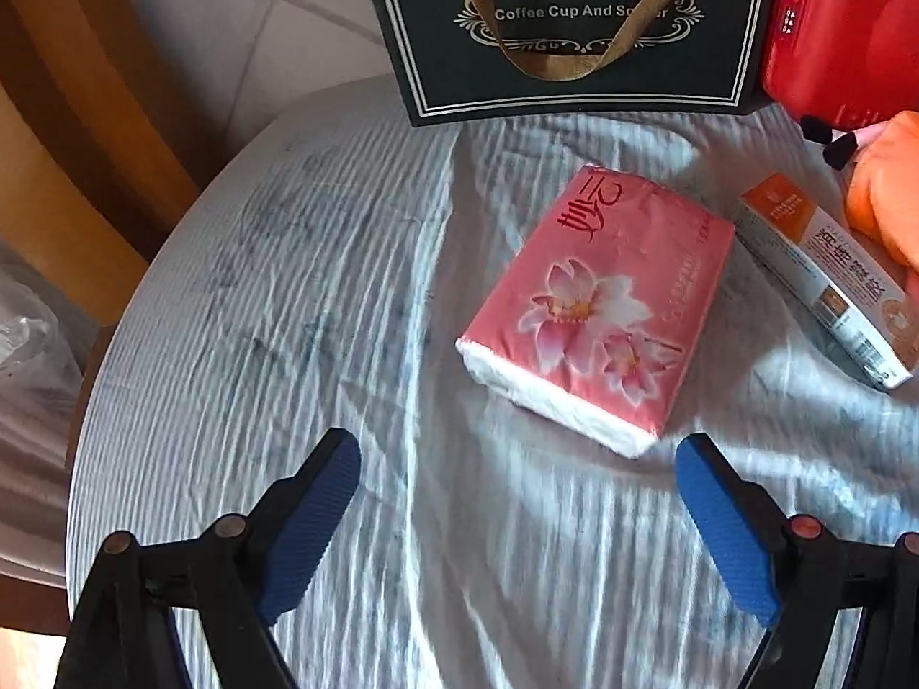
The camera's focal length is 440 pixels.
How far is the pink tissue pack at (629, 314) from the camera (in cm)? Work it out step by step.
Actual span ≈ 7.9 cm
Edge pixels: (514, 258), (695, 346)
Span in pixels = sqrt((695 - 514)^2 + (346 - 258)^2) = 201 px
Distance = focal length * actual span / span in pixels = 440 * 7.9 / 201 = 17.3 cm
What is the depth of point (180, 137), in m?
0.34
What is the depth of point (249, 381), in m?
0.23
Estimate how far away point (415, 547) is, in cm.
17.3
